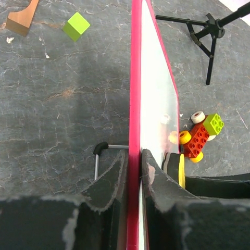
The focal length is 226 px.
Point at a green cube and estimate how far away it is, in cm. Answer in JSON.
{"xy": [76, 26], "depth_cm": 31.6}
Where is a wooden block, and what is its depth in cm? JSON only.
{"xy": [21, 20], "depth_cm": 27.4}
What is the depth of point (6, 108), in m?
0.271
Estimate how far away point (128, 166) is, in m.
0.109
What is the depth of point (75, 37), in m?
0.330
